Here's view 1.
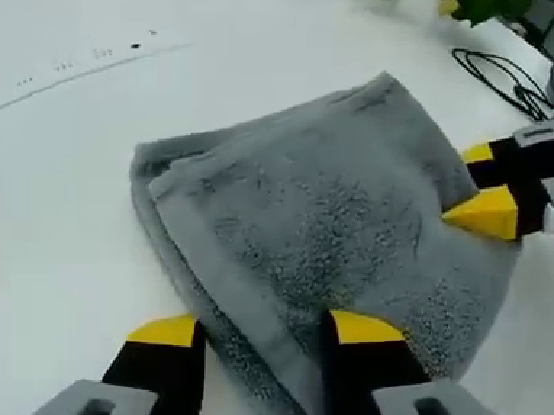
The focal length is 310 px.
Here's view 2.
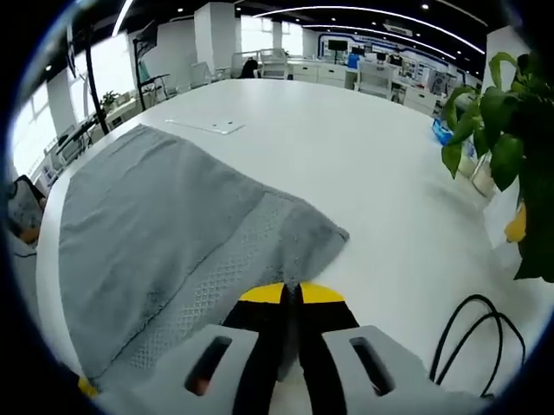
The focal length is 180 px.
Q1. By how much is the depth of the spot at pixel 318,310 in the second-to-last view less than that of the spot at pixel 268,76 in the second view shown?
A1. 222.4 cm.

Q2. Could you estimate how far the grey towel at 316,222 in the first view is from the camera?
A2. 13.2 cm.

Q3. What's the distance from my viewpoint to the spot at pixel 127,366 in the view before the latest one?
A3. 7.1 cm.

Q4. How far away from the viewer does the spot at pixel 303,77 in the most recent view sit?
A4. 218.0 cm.

